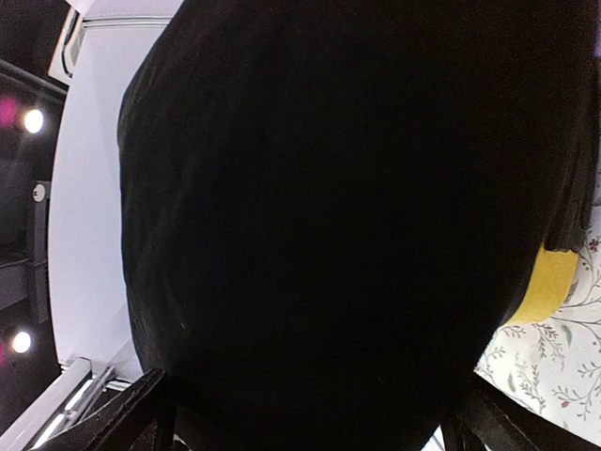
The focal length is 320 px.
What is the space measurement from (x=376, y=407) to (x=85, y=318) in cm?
93.2

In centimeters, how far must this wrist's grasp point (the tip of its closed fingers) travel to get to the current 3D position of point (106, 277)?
82.9

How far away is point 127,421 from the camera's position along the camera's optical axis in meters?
0.063

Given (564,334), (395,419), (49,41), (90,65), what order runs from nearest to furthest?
1. (395,419)
2. (564,334)
3. (90,65)
4. (49,41)

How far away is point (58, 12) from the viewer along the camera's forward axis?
62.21 inches

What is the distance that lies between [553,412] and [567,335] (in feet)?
0.280

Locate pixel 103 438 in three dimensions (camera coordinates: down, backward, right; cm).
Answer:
(5.0, -5.3, -4.6)

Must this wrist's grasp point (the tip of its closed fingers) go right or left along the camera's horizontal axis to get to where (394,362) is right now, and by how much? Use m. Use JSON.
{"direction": "right", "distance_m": 0.022}

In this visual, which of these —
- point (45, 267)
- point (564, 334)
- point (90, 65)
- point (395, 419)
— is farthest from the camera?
point (45, 267)

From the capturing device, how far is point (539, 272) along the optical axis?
0.692 feet

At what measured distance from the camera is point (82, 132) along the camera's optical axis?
688 mm

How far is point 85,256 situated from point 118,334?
0.760 feet

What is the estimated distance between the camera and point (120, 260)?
2.416ft

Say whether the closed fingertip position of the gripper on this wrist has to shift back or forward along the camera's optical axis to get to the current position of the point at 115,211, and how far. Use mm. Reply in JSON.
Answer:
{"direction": "forward", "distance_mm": 630}

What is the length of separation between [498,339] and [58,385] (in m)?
0.902

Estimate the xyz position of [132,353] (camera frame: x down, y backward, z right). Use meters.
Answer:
(0.365, -0.762, -0.475)

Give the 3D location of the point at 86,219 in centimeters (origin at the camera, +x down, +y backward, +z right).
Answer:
(-1.1, -71.1, -56.6)

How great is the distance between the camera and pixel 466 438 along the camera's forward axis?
0.073m

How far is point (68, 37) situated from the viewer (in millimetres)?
1760

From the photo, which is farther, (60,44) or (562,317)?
(60,44)

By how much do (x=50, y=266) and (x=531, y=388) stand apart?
1072mm

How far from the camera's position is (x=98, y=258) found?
725 millimetres

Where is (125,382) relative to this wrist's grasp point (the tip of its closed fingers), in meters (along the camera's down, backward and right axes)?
(0.416, -0.670, -0.522)

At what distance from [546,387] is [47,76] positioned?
301.7 centimetres

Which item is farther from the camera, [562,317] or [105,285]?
[105,285]

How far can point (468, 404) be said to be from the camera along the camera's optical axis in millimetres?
73
